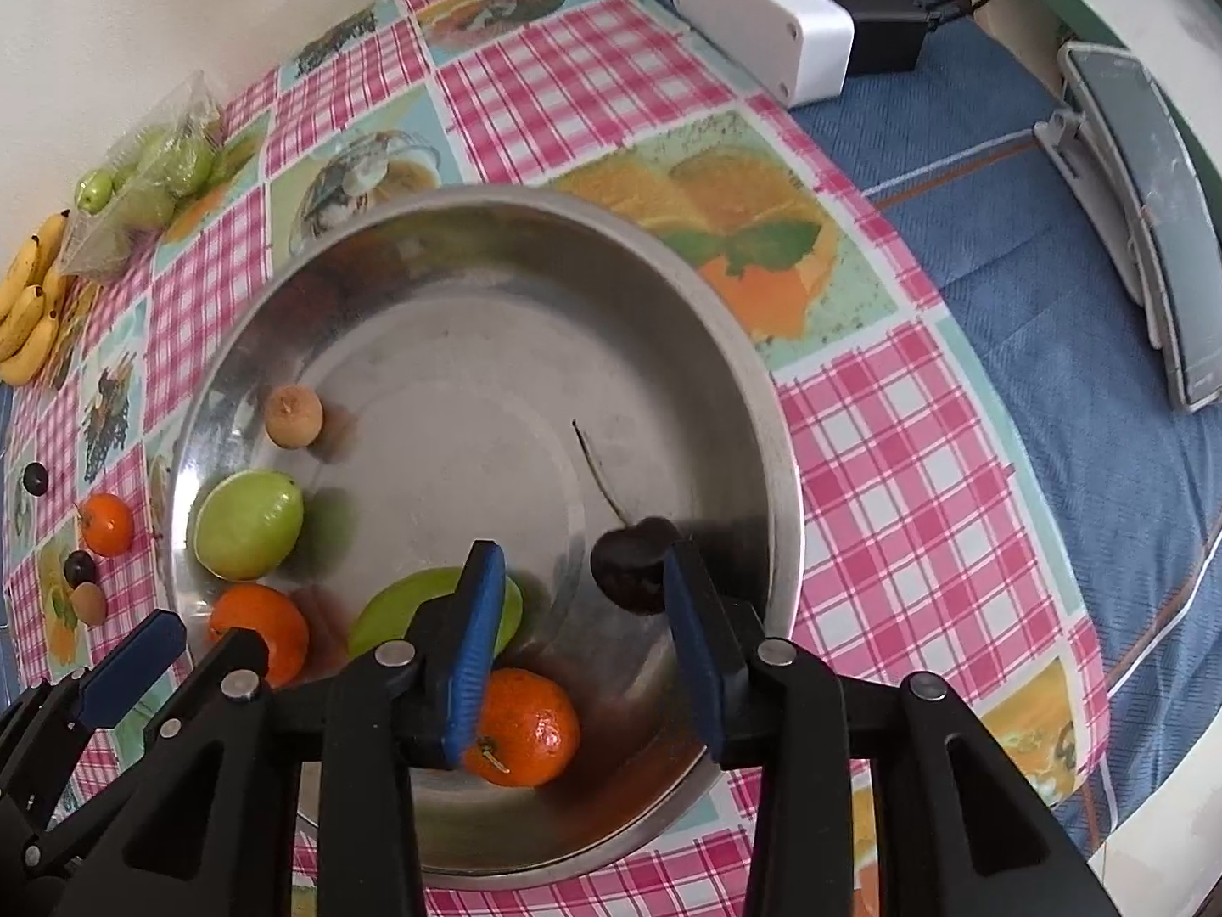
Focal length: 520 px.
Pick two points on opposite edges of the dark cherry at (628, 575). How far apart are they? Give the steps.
Real span: about 2.6 cm
Opposite edges: (620, 608), (644, 519)
Span in pixels = sqrt((644 - 620)^2 + (608 - 519)^2) = 92 px
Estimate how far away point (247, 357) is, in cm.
18.6
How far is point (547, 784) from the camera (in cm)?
13.4
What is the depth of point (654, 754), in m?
0.121
